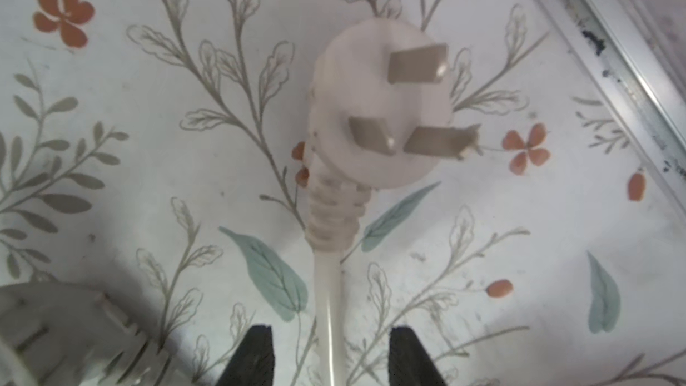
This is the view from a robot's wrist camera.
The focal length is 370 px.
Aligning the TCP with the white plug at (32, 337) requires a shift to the left.
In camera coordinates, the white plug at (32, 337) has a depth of 9.0 cm.
